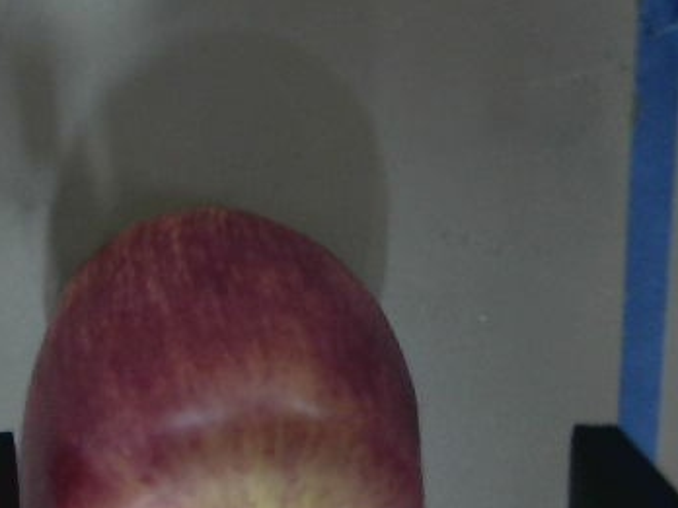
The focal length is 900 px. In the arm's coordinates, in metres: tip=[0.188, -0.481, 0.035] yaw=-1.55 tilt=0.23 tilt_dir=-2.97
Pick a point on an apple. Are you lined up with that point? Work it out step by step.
Apple: at (223, 423)
Where the gripper would land: (287, 448)
Gap right in the image ≈ -0.012 m
Gap up in the image ≈ 0.014 m
Image right, in the arm's axes = (cos(yaw), sin(yaw)) = (cos(-1.55), sin(-1.55)) = (0.021, -1.000)
Image up, in the arm's axes = (-sin(yaw), cos(yaw)) = (1.000, 0.021)
Move = gap right × image right + gap up × image up = -0.012 × (0.021, -1.000) + 0.014 × (1.000, 0.021) = (0.014, 0.012) m
New position = tip + move = (0.188, -0.481) + (0.014, 0.012) = (0.202, -0.469) m
Length of the move = √(0.014² + 0.012²) = 0.018 m
Lined up (within 0.02 m)? 0.018 < 0.02, so yes
